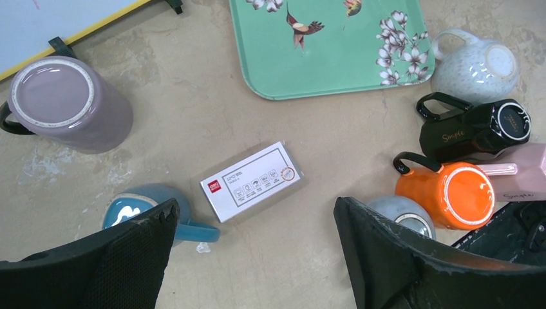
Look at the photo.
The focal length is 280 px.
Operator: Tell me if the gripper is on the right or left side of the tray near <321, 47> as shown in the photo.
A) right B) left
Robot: B) left
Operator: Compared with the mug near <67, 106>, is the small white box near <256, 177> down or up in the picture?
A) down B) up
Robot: A) down
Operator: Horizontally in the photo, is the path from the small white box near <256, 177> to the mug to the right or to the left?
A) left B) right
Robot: A) left
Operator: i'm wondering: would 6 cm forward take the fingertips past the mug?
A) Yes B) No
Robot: B) No
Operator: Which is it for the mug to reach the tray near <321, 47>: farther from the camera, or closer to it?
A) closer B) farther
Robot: B) farther
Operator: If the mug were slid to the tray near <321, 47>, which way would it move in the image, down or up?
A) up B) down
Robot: A) up
